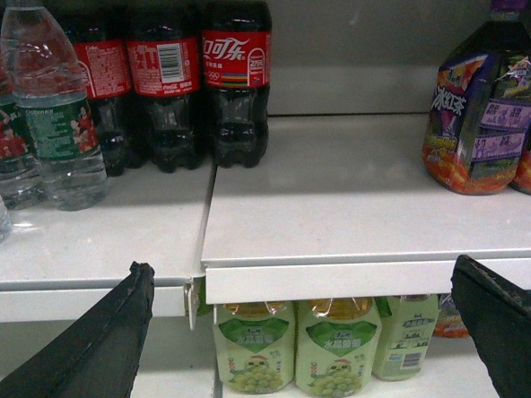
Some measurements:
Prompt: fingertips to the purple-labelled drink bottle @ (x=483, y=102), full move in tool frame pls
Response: right by 20.0 cm, down by 3.0 cm and forward by 27.5 cm

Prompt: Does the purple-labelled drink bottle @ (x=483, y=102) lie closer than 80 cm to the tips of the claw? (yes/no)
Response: yes

